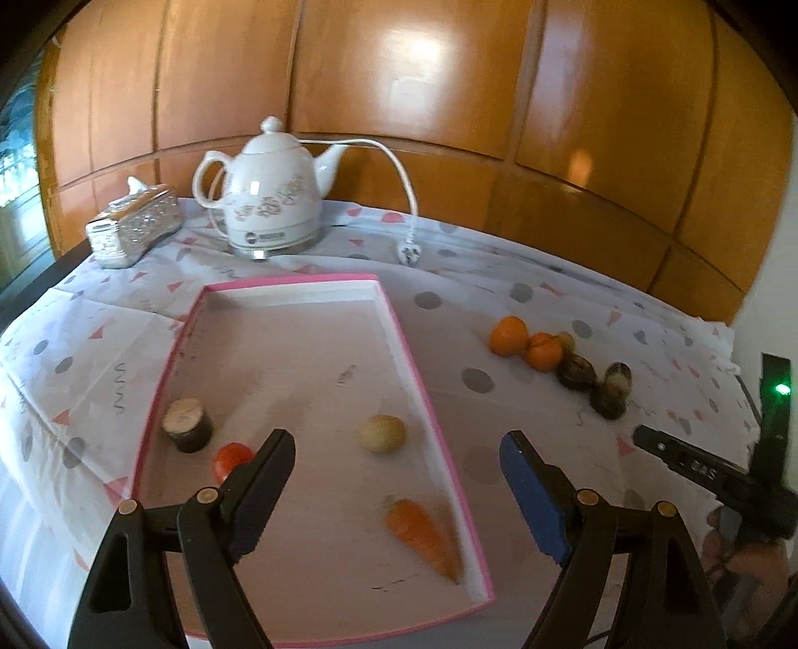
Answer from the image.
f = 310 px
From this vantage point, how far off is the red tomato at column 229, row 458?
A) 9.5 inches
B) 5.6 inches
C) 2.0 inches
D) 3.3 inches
B) 5.6 inches

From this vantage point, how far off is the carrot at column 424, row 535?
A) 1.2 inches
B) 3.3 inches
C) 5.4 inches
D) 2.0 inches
C) 5.4 inches

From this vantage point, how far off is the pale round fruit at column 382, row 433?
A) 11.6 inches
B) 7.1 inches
B) 7.1 inches

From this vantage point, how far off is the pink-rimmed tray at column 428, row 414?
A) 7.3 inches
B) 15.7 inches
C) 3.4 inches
A) 7.3 inches

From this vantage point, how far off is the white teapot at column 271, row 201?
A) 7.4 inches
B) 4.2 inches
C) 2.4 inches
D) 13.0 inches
D) 13.0 inches

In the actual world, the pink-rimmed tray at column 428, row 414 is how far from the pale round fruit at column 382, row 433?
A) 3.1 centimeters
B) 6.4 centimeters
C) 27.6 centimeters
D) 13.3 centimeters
A) 3.1 centimeters

